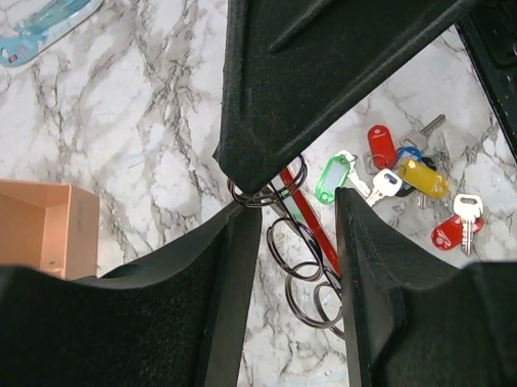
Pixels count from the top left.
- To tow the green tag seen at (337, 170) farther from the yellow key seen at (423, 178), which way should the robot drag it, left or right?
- Left.
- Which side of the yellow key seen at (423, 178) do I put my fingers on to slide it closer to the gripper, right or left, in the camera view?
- Right.
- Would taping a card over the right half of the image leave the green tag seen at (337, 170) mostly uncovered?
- No.
